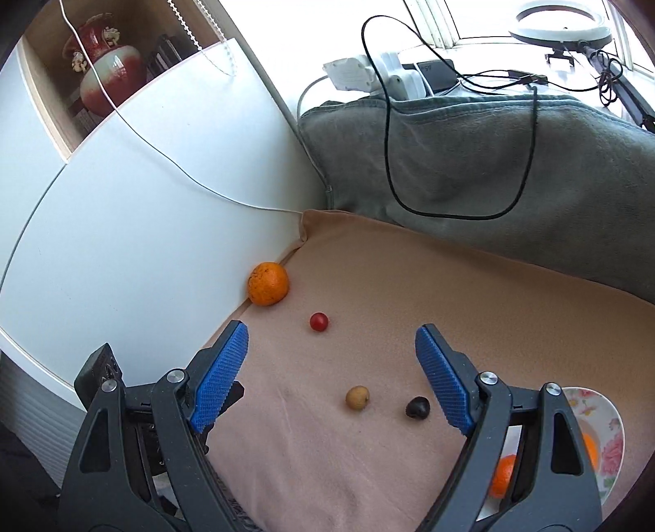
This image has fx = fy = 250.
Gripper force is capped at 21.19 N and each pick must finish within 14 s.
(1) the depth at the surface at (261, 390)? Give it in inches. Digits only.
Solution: 12.1
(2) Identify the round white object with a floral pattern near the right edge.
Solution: It is a dish with a floral pattern, partly hidden by the gripper.
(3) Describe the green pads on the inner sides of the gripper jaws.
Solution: The pads on the gripper jaws are blue, not green.
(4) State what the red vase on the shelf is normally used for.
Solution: It is normally used for holding flowers or as decoration.
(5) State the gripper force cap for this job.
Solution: 21.19 N
